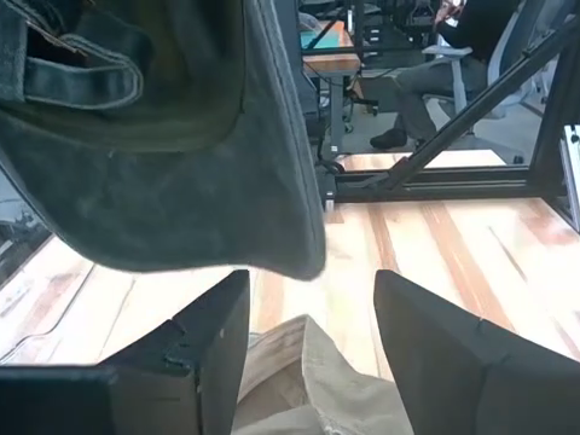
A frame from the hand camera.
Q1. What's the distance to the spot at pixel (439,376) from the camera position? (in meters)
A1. 0.073

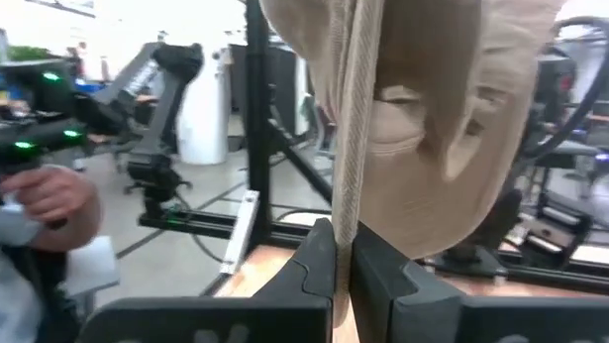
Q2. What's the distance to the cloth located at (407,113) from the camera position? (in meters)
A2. 0.126

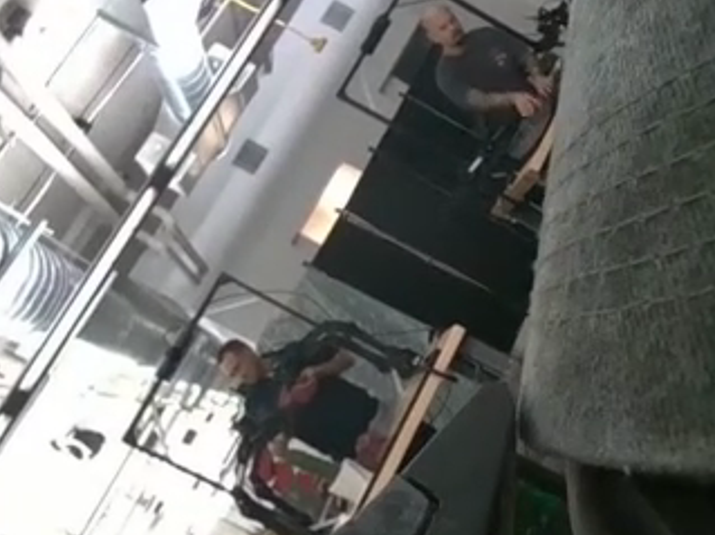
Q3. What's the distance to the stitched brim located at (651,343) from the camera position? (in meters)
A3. 0.077

